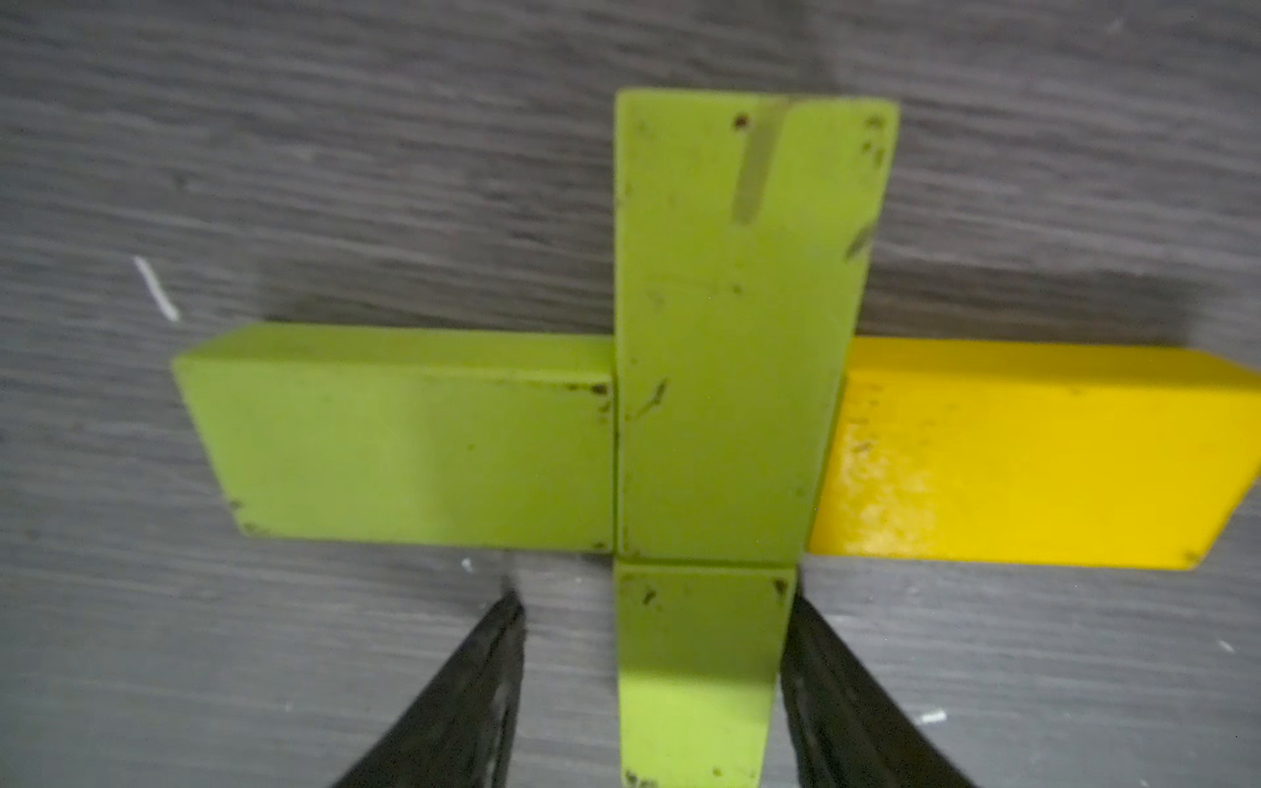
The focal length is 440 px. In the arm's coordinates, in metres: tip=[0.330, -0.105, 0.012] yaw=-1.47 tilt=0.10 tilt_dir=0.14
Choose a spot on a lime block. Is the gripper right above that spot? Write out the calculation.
Lime block: pixel (700, 668)
Going straight down, the gripper lands at: (643, 627)
Gap right in the picture ≈ 0.010 m
Gap up in the picture ≈ 0.010 m (measured parallel to the ground, though from here the point appears below the landing spot)
Picture right, in the arm's axes = (cos(yaw), sin(yaw)) = (cos(-1.47), sin(-1.47)) = (0.101, -0.995)
Picture up, in the arm's axes = (-sin(yaw), cos(yaw)) = (0.995, 0.101)
Move = gap right * picture right + gap up * picture up = 0.010 * (0.101, -0.995) + 0.010 * (0.995, 0.101) = (0.011, -0.009) m
Goal = tip + move = (0.330, -0.105) + (0.011, -0.009) = (0.341, -0.114) m
Distance to move = sqrt(0.011^2 + (-0.009)^2) = 0.014 m
Lined up (within 0.02 m)? 0.014 < 0.02, so yes
